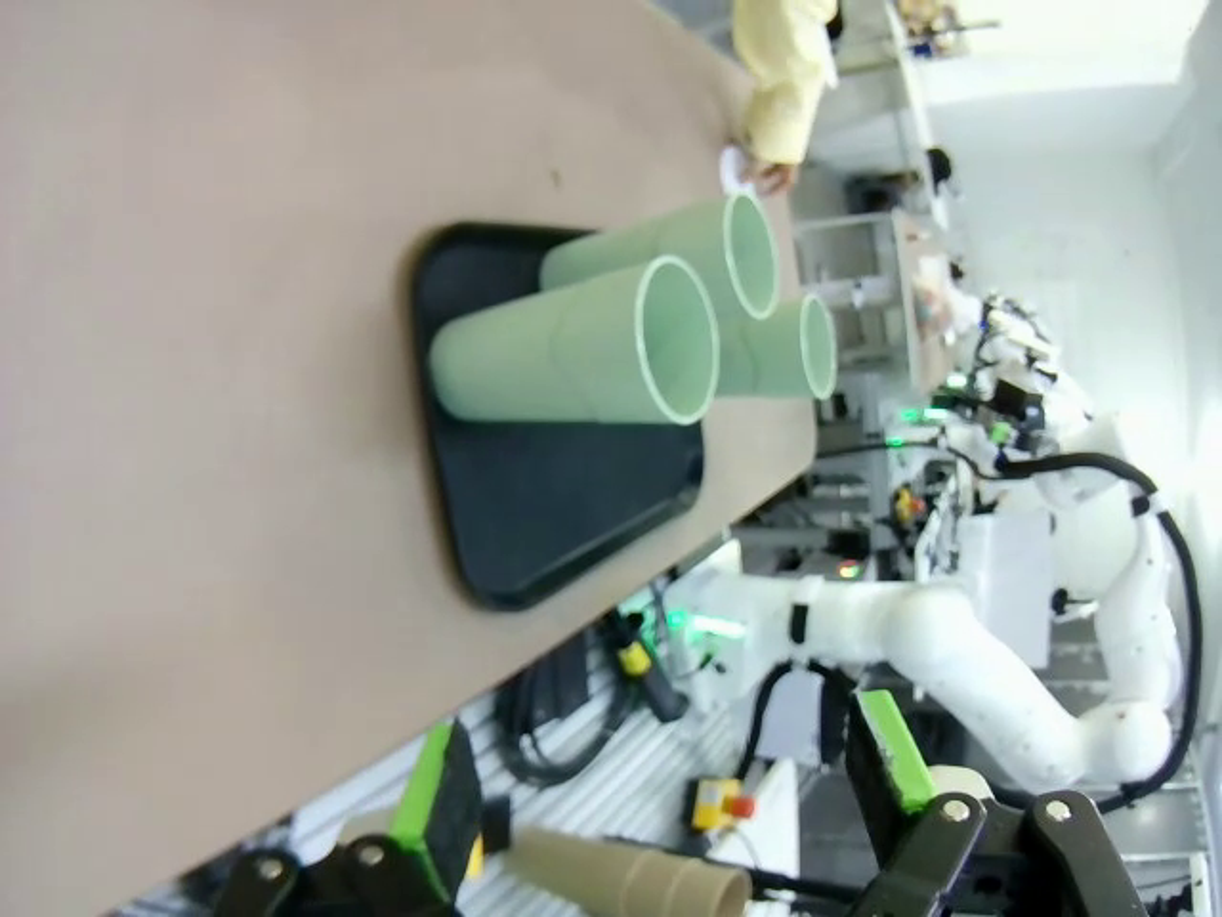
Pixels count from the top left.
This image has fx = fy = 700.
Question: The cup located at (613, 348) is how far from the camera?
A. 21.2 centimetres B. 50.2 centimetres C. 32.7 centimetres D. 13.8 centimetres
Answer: C

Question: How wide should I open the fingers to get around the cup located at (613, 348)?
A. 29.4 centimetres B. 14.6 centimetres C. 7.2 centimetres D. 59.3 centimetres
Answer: C

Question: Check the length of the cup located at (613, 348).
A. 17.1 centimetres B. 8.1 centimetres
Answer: A

